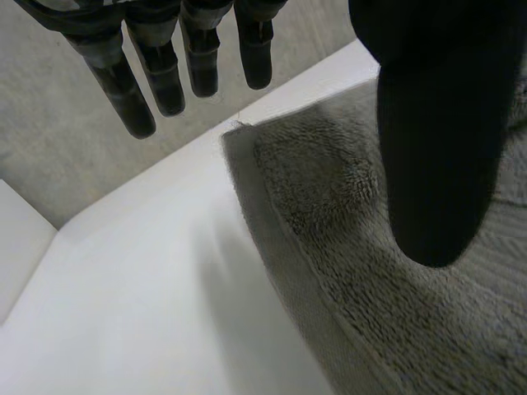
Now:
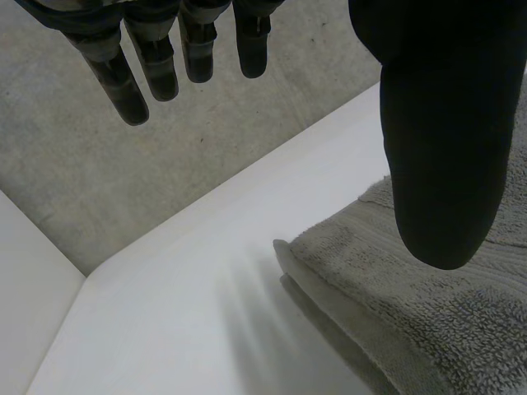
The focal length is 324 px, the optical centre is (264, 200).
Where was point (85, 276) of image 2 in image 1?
[56, 229]
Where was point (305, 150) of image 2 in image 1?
[329, 79]
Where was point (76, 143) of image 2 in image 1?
[33, 60]
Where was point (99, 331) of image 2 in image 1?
[65, 301]
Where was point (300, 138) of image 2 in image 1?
[319, 68]
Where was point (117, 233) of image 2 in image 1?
[94, 178]
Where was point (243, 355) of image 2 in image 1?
[279, 370]
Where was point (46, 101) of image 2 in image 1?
out of view
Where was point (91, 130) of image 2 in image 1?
[53, 43]
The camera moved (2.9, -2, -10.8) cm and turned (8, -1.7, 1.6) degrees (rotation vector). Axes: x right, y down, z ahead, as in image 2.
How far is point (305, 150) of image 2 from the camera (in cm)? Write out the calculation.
In image 1: (329, 79)
Lens distortion: small
Corrected for the turn = (329, 79) rotated by (-8, 1.7, -1.6) degrees = (334, 126)
Disparity in x = 334 - 305 = 29 px
Pixels from centre = 334 - 264 = 70 px
Depth = (focal length × move right - pixels from centre × move ahead) / disparity = (324 × 2.9 - 70 × (-10.8)) / 29 = (939.6 - (-756)) / 29 = 1695.6 / 29 = 58.5 cm
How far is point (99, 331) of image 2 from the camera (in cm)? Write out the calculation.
In image 1: (65, 301)
Lens distortion: small
Corrected for the turn = (65, 301) rotated by (-8, 1.7, -1.6) degrees = (71, 357)
Disparity in x = 71 - 99 = -28 px
Pixels from centre = 71 - 264 = -193 px
Depth = (focal length × move right - pixels from centre × move ahead) / disparity = (324 × 2.9 - (-193) × (-10.8)) / (-28) = (939.6 - 2084.4) / (-28) = -1144.8 / (-28) = 40.9 cm
